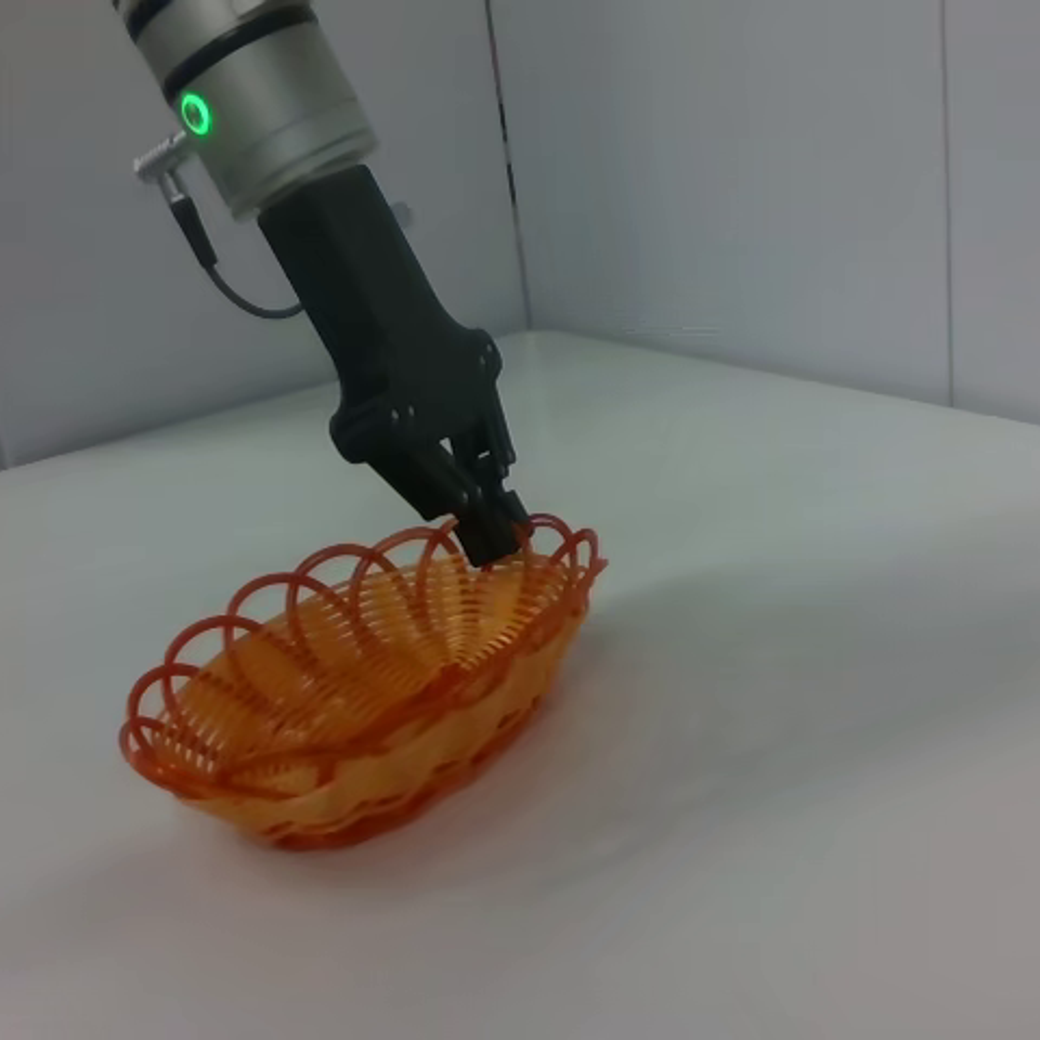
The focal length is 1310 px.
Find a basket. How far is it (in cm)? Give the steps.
Pixel: (343, 713)
Edges: (153, 782), (591, 584)
Size in pixels = √((591 - 153)² + (782 - 584)²) = 481 px
True size ≈ 15.1 cm
Distance from the camera = focal length · true size / size in pixels = 1310 · 15.1 / 481 = 41.1 cm
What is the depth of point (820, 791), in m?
0.363
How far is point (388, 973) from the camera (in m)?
0.319
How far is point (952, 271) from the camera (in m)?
0.635
